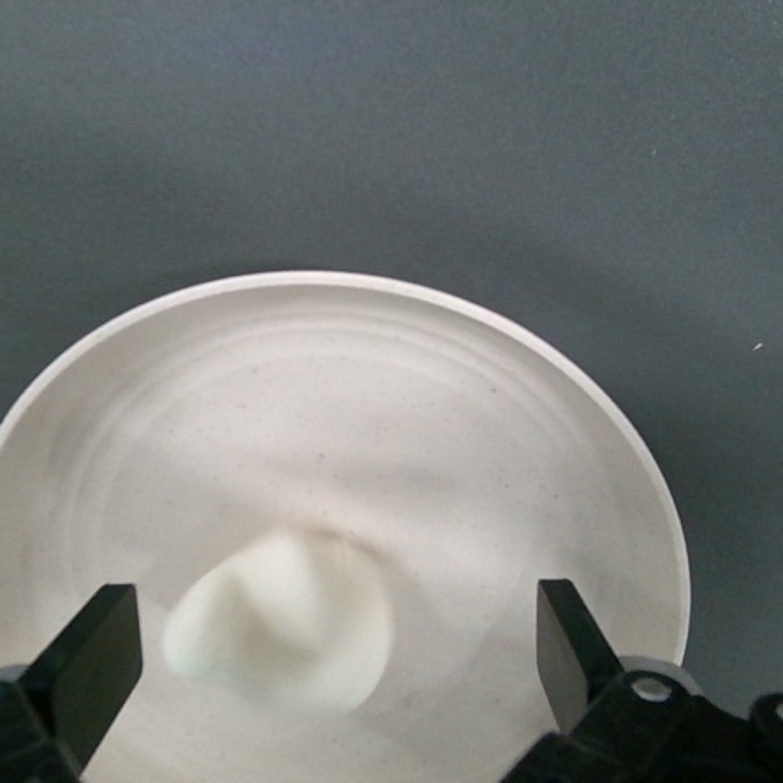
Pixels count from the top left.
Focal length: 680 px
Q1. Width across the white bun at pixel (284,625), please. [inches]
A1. 2.6 inches

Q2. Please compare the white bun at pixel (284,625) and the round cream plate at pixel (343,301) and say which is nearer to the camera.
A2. the round cream plate

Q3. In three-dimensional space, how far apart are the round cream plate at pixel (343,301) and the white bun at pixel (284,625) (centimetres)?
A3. 10.8 centimetres

